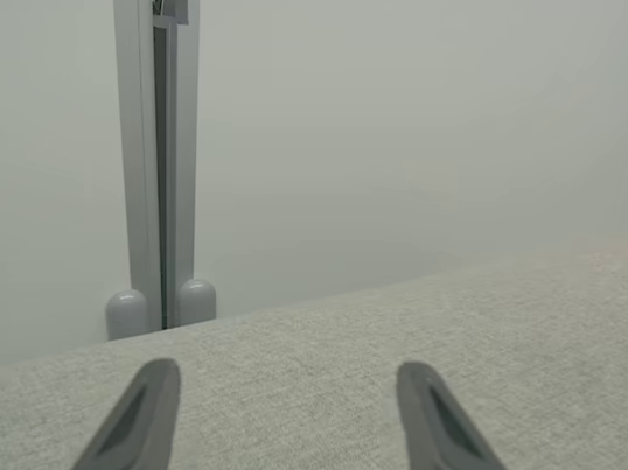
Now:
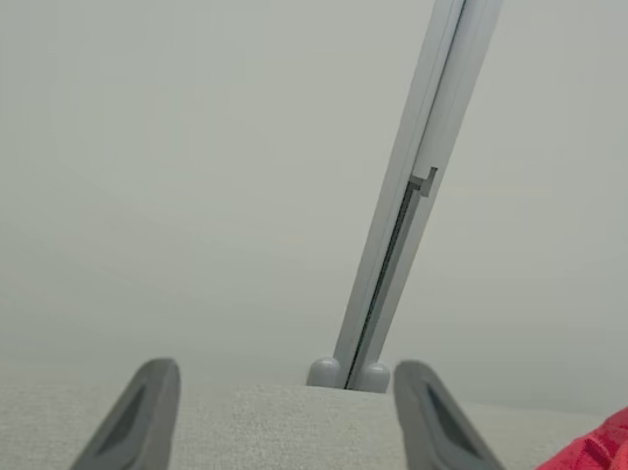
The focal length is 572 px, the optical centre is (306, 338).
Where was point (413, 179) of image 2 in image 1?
[160, 4]
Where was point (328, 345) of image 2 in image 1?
[122, 276]
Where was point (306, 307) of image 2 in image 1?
[66, 232]
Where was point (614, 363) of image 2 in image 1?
[464, 202]
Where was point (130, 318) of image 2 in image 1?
out of view
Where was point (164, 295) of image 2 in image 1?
out of view
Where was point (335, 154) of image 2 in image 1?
out of view
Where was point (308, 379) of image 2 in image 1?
[108, 329]
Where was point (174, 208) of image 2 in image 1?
out of view
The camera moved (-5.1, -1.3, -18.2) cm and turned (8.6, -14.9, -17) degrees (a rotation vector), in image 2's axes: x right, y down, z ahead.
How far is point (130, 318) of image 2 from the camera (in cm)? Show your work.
Same point in image 1: out of view, so can't triangulate
Estimated depth ≈ 68.5 cm
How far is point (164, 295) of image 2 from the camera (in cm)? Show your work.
Same point in image 1: out of view, so can't triangulate
Estimated depth ≈ 67.9 cm
